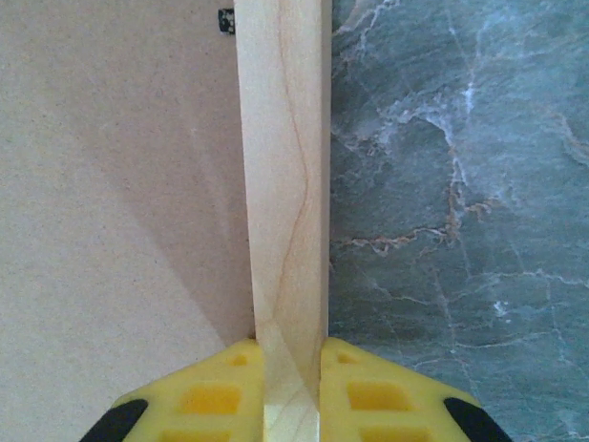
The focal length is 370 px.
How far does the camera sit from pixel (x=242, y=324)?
10.3 centimetres.
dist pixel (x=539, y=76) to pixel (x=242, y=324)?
8.9 centimetres.
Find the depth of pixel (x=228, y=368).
7.5 centimetres.
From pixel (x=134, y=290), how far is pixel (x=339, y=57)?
8.2 centimetres.
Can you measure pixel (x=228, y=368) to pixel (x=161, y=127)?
5.7 centimetres.
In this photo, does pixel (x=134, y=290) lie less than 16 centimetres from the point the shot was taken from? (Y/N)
Y.
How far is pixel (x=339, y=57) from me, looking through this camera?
7.5 centimetres.
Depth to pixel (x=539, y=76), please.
6.9 centimetres.
